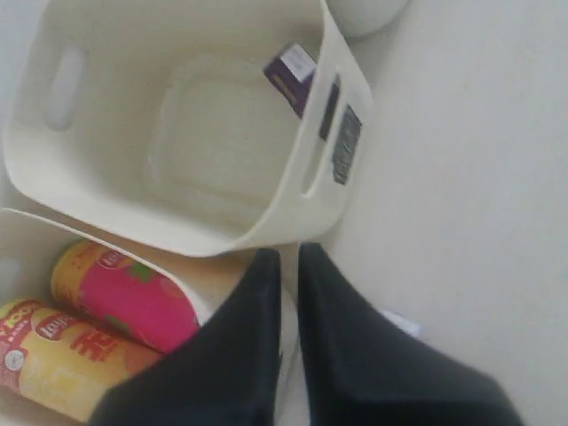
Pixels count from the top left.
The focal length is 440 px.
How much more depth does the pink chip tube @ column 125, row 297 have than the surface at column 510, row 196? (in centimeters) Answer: 6.0
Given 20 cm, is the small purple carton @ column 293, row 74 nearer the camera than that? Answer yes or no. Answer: No.
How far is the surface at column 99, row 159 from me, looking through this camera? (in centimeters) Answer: 40.4
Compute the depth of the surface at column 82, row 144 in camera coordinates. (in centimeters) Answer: 38.8
